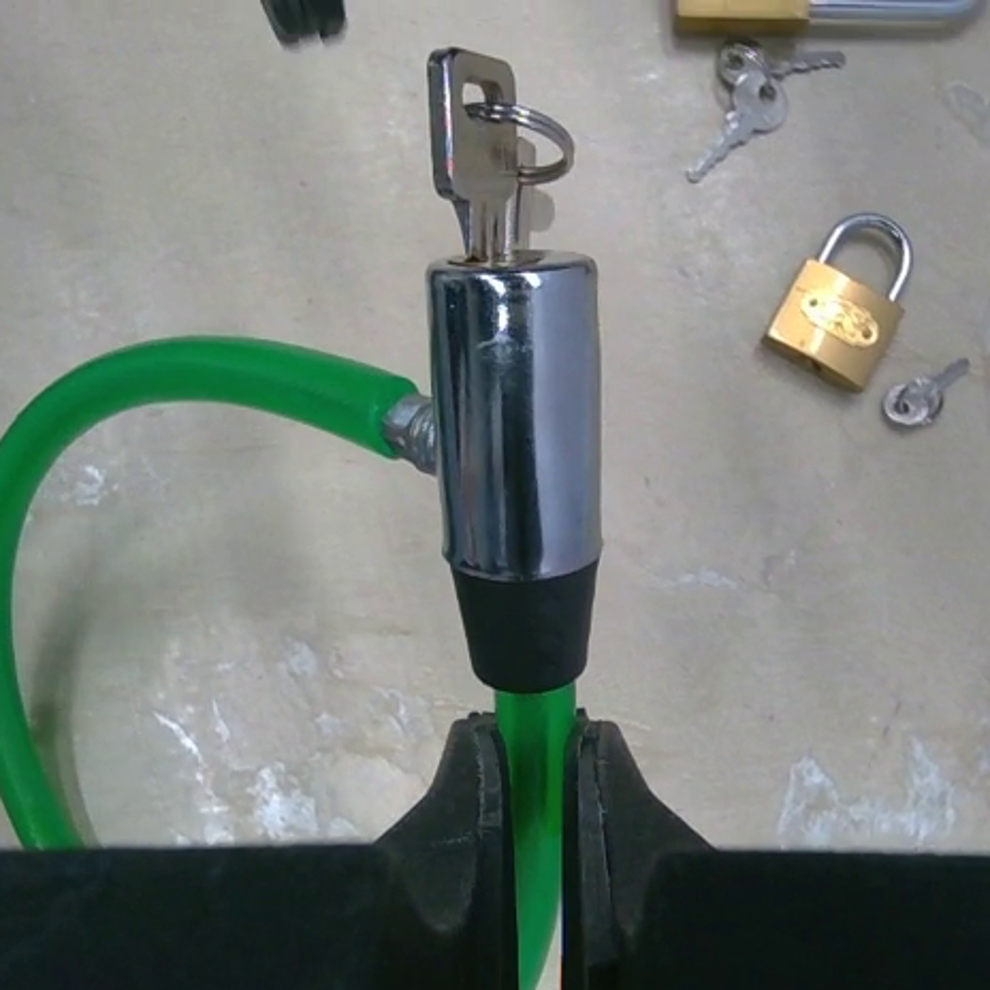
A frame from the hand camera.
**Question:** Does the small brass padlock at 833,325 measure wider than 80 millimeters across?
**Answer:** No

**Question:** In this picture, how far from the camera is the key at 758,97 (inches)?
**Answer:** Roughly 12.4 inches

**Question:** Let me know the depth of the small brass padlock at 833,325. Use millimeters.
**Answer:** Roughly 297 millimeters

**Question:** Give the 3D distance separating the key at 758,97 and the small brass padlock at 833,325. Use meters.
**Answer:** Roughly 0.087 meters

